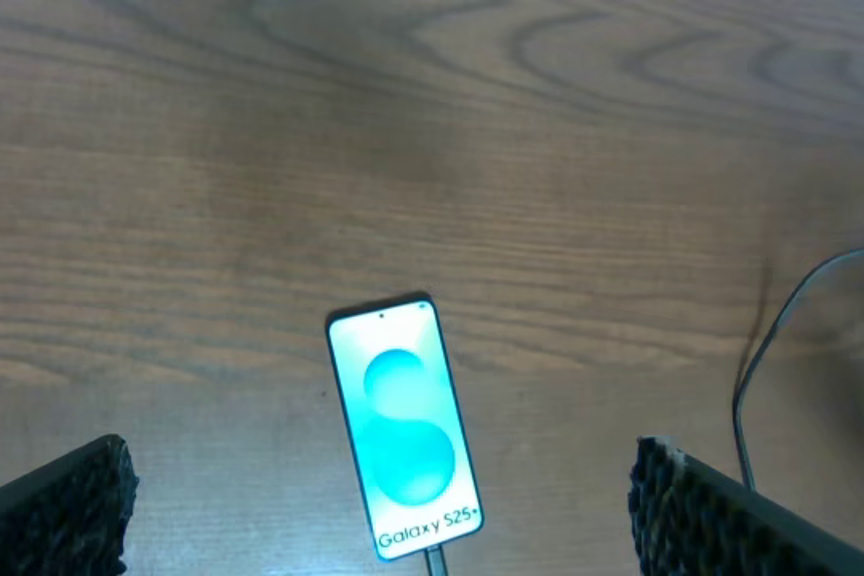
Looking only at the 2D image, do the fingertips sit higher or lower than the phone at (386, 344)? Lower.
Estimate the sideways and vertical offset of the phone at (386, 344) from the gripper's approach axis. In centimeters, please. Left 0.4 centimeters, then down 11.0 centimeters.
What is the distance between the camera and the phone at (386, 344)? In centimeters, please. 33.9 centimeters.
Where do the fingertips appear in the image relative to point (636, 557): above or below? Above.
